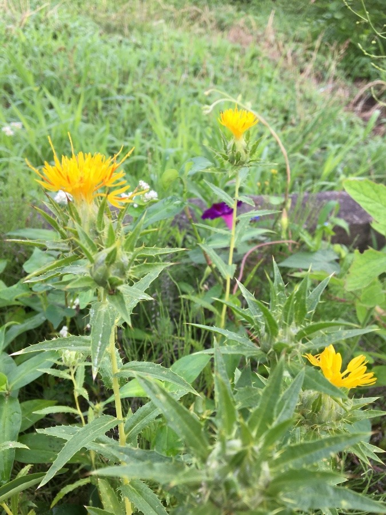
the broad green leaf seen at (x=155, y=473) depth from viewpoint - 0.222 m.
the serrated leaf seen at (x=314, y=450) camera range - 0.224 m.
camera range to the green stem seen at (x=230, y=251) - 0.481 m.
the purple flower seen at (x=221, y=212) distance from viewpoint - 0.593 m.
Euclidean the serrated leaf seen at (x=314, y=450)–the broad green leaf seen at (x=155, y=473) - 0.061 m.
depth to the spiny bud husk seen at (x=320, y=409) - 0.308 m.
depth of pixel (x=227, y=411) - 0.231 m.
